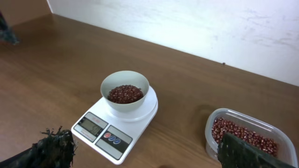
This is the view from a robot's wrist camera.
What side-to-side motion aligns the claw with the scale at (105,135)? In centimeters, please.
10.2 centimeters to the left.

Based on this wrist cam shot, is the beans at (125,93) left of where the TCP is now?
Yes.

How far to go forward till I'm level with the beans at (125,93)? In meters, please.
0.287 meters.

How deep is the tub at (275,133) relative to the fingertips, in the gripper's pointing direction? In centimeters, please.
17.8 centimeters.

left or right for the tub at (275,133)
Right.

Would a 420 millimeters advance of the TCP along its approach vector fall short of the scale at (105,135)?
No.

